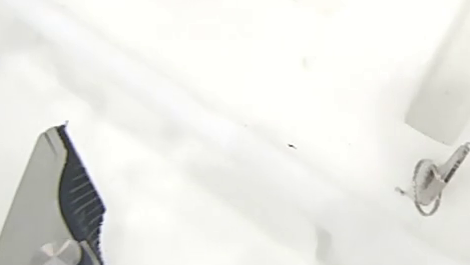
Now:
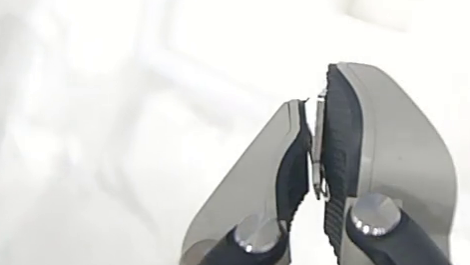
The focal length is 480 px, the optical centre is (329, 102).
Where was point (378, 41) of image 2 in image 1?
[299, 22]
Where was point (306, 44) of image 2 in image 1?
[212, 14]
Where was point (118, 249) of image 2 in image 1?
out of view
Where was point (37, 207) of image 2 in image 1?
out of view
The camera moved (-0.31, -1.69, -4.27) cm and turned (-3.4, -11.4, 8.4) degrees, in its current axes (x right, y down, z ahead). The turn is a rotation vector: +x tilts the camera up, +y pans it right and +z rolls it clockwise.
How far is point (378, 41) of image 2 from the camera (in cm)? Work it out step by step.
In image 1: (299, 22)
Lens distortion: small
Corrected for the turn = (299, 22) rotated by (3.4, 11.4, -8.4) degrees = (381, -10)
Parallax in y = -10 − 41 = -51 px
Pixels from centre = -10 − 102 = -112 px
Depth = (focal length × move down − pixels from centre × move ahead) / parallax = (480 × (-1.69) − (-112) × (-4.27)) / (-51) = (-811.2 − 478.24) / (-51) = -1289.44 / (-51) = 25.3 cm
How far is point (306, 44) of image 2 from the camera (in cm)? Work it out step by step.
In image 1: (212, 14)
Lens distortion: small
Corrected for the turn = (212, 14) rotated by (3.4, 11.4, -8.4) degrees = (295, -2)
Parallax in y = -2 − 44 = -46 px
Pixels from centre = -2 − 102 = -104 px
Depth = (focal length × move down − pixels from centre × move ahead) / parallax = (480 × (-1.69) − (-104) × (-4.27)) / (-46) = (-811.2 − 444.08) / (-46) = -1255.28 / (-46) = 27.3 cm
